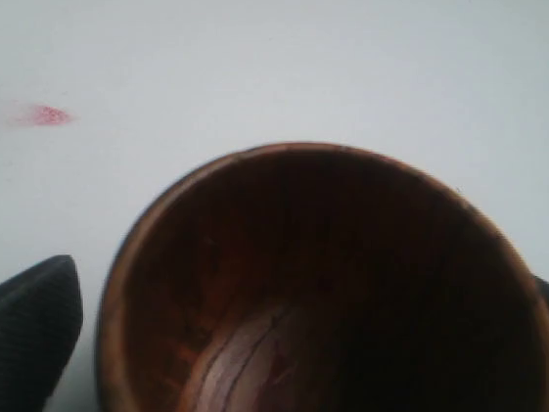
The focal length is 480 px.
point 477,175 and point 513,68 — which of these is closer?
point 477,175

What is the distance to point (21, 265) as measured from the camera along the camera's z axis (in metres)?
0.157

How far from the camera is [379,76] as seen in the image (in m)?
0.249

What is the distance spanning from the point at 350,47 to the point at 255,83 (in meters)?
0.066

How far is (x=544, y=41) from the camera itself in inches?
11.50

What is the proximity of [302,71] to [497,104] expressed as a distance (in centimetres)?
10.0

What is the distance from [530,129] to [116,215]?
19.5 centimetres

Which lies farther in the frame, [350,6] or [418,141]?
[350,6]

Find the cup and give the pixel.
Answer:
(319, 289)

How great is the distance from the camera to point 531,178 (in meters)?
0.213

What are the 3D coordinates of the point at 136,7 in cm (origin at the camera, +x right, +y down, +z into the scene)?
(-7.7, -11.1, 26.5)

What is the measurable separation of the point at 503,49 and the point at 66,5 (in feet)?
0.813

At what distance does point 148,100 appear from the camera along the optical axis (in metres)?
0.216

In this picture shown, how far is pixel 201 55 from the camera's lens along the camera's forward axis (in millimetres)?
244

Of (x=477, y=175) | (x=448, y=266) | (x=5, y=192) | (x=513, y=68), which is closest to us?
(x=448, y=266)

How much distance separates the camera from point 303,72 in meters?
0.244

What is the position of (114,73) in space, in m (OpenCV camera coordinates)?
(-0.076, -0.063, 0.226)

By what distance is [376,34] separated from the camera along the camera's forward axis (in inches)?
10.86
